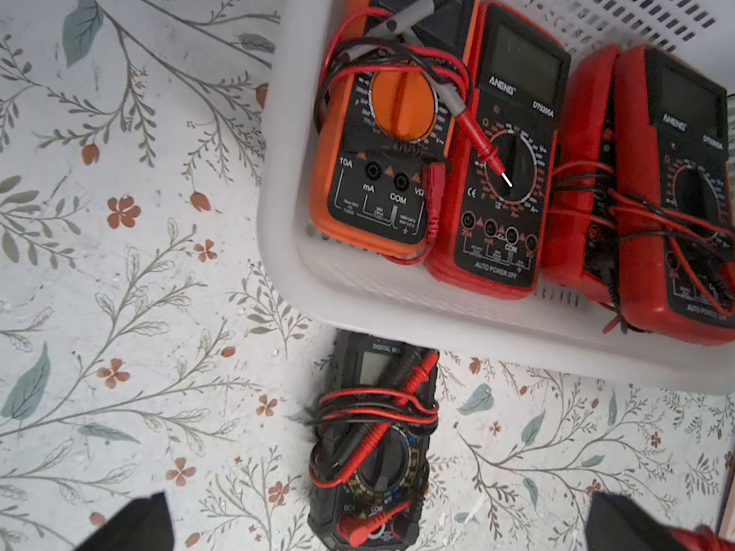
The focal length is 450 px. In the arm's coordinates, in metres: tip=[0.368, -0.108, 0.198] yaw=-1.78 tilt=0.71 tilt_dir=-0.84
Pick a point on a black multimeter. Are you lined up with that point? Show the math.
Black multimeter: pixel (371, 441)
Going straight down, the gripper lands at: (229, 387)
Offset right in the picture: about 0.070 m
Offset up in the picture: about -0.027 m
Picture right, in the arm's axes = (cos(yaw), sin(yaw)) = (cos(-1.78), sin(-1.78)) = (-0.208, -0.978)
Picture up, in the arm's axes = (-sin(yaw), cos(yaw)) = (0.978, -0.208)
Move = offset right * picture right + offset up * picture up = 0.070 * (-0.208, -0.978) + (-0.027) * (0.978, -0.208) = (-0.041, -0.063) m
Goal = tip + move = (0.368, -0.108) + (-0.041, -0.063) = (0.327, -0.171) m
Length of the move = sqrt((-0.041)^2 + (-0.063)^2) = 0.075 m
Lined up (within 0.02 m)? 0.075 >= 0.02, so no
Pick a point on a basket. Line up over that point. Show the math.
Basket: pixel (495, 343)
Going straight down, the gripper lands at: (229, 387)
Offset right in the picture: about 0.104 m
Offset up in the picture: about 0.027 m
Picture right, in the arm's axes = (cos(yaw), sin(yaw)) = (cos(-1.78), sin(-1.78)) = (-0.208, -0.978)
Picture up, in the arm's axes = (-sin(yaw), cos(yaw)) = (0.978, -0.208)
Move = offset right * picture right + offset up * picture up = 0.104 * (-0.208, -0.978) + 0.027 * (0.978, -0.208) = (0.005, -0.107) m
Goal = tip + move = (0.368, -0.108) + (0.005, -0.107) = (0.373, -0.215) m
Length of the move = sqrt(0.005^2 + (-0.107)^2) = 0.107 m
Lined up before moving (within 0.02 m)? 0.107 >= 0.02, so no
